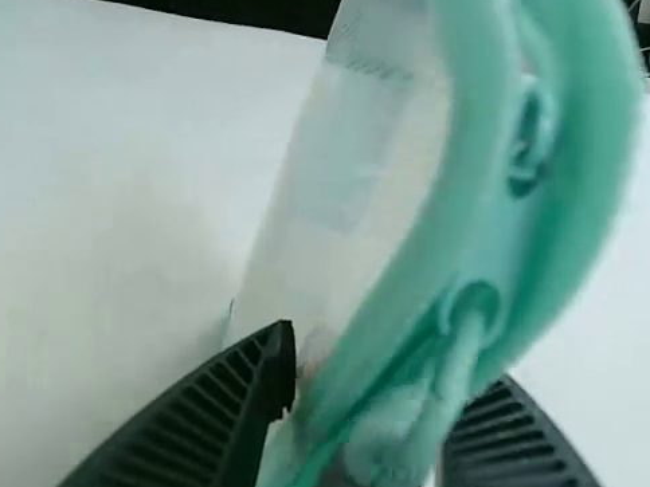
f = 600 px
### From the camera's viewpoint, is the surface at (175, 130) closer in than the surface at (94, 365)?
No.

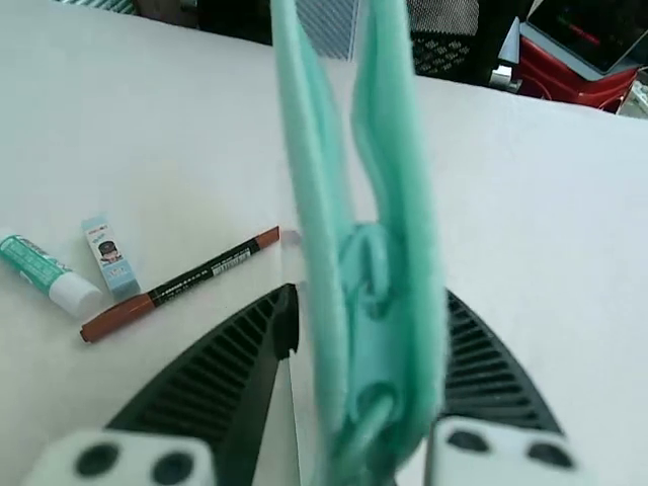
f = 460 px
### From the camera's viewpoint, is the surface at (492, 97) closer in than the surface at (142, 397)?
No.

